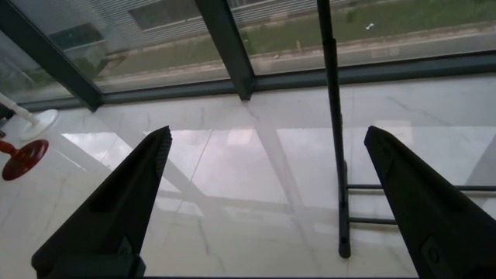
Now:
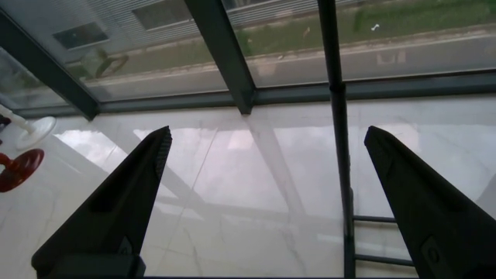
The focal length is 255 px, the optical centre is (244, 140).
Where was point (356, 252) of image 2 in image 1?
[350, 215]
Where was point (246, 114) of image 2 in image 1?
[246, 100]
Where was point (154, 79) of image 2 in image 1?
[157, 69]
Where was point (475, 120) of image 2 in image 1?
[458, 98]
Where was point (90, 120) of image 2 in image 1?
[93, 111]
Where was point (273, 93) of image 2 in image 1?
[271, 80]
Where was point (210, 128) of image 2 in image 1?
[211, 114]
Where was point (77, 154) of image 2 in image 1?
[80, 145]
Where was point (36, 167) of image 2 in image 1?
[40, 157]
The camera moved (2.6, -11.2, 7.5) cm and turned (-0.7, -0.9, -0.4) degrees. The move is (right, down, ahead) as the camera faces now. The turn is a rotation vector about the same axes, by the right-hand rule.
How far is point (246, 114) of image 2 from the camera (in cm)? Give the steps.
Same point in image 1: (246, 100)
Lens distortion: small
Corrected for the turn = (246, 100) rotated by (0.7, 0.9, 0.4) degrees = (250, 97)
Disparity in y = 97 - 114 = -17 px
Pixels from centre = 97 - 140 = -43 px
Depth = (focal length * move down - pixels from centre * move ahead) / disparity = (255 * (-11.2) - (-43) * 7.5) / (-17) = (-2856 - (-322.5)) / (-17) = -2533.5 / (-17) = 149.0 cm
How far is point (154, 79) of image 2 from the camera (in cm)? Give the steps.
Same point in image 1: (157, 69)
Lens distortion: small
Corrected for the turn = (157, 69) rotated by (0.7, 0.9, 0.4) degrees = (162, 65)
Disparity in y = 65 - 79 = -14 px
Pixels from centre = 65 - 140 = -75 px
Depth = (focal length * move down - pixels from centre * move ahead) / disparity = (255 * (-11.2) - (-75) * 7.5) / (-14) = (-2856 - (-562.5)) / (-14) = -2293.5 / (-14) = 163.8 cm
